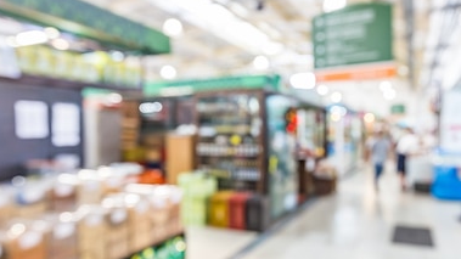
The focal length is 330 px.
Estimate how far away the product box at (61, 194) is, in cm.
257.4
